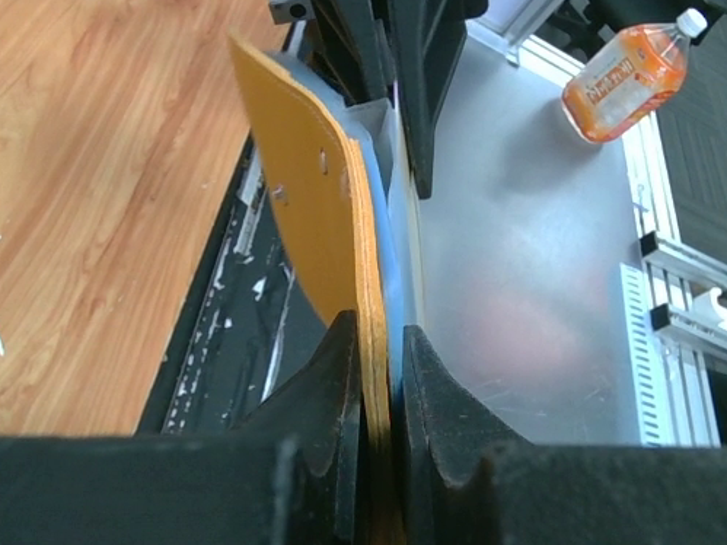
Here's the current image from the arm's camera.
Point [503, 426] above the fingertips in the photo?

No.

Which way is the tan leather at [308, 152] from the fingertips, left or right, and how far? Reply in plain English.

Lining my fingers up with the tan leather at [308, 152] takes a sideways move of 1.9 cm to the left.

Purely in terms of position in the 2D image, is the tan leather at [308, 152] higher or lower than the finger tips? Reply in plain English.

In the 2D image, the tan leather at [308, 152] appears higher than the finger tips.

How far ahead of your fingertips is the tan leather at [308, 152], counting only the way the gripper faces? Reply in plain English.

Along the gripper's pointing direction, the tan leather at [308, 152] lies ahead of the fingertips by 3.5 cm.

